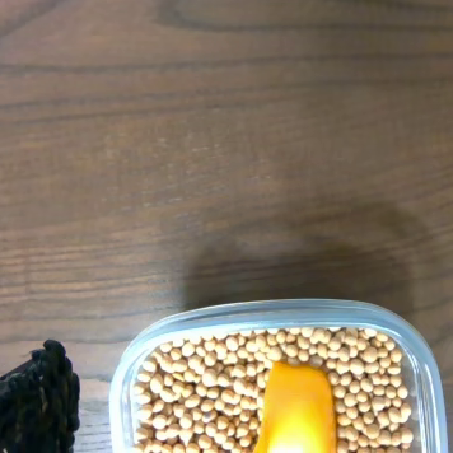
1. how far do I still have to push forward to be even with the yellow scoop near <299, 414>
64 millimetres
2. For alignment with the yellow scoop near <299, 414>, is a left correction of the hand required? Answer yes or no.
no
